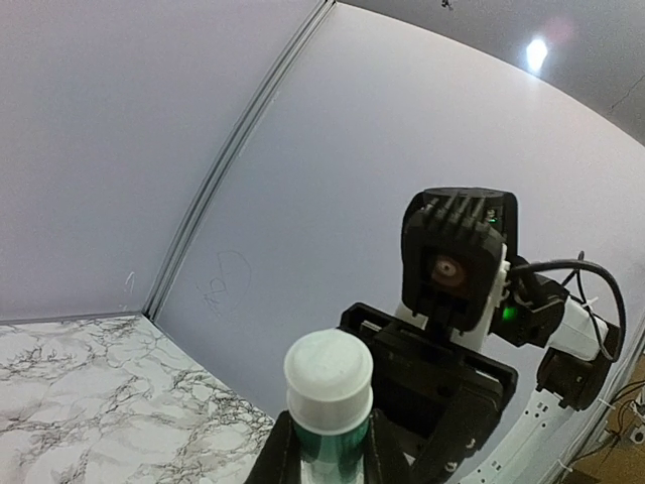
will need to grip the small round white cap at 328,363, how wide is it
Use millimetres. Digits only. 16
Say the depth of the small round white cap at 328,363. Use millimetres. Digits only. 61
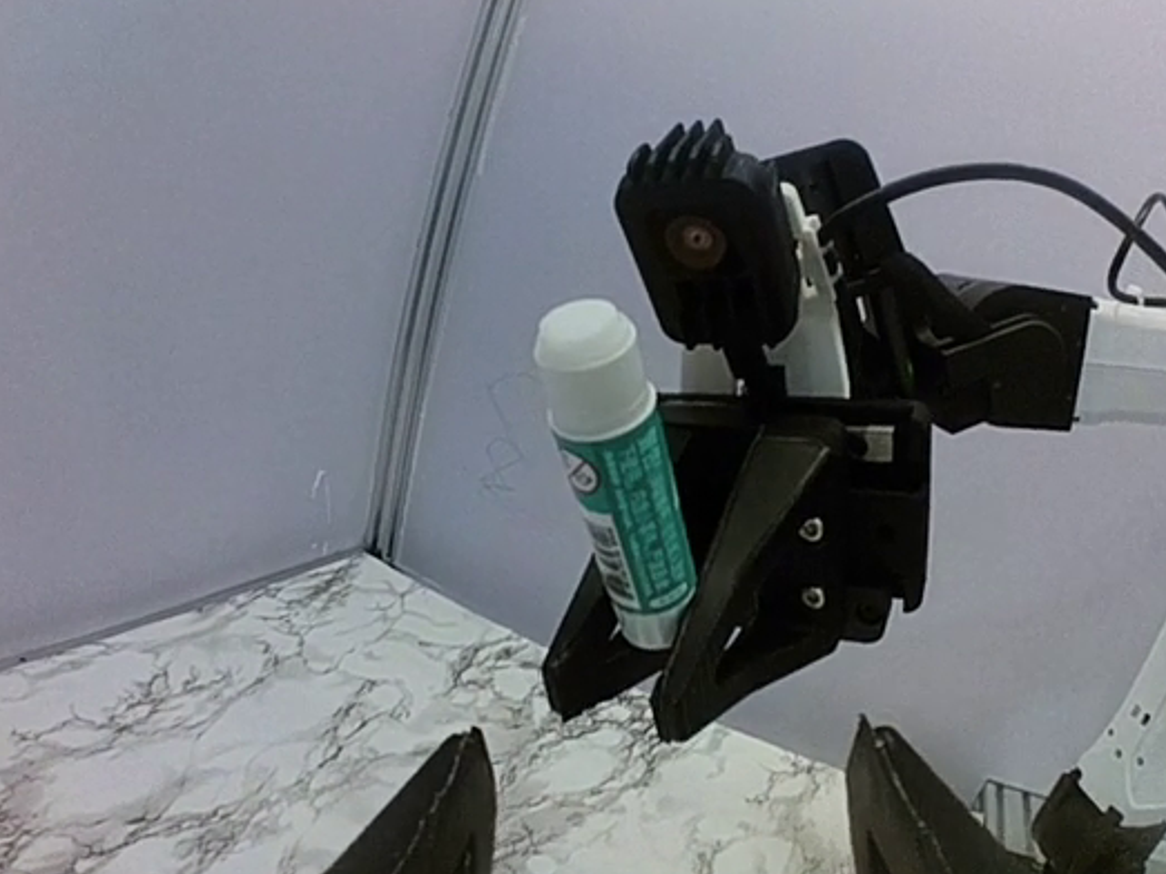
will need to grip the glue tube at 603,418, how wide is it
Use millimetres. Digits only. 19
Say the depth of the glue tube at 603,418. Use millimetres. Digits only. 127
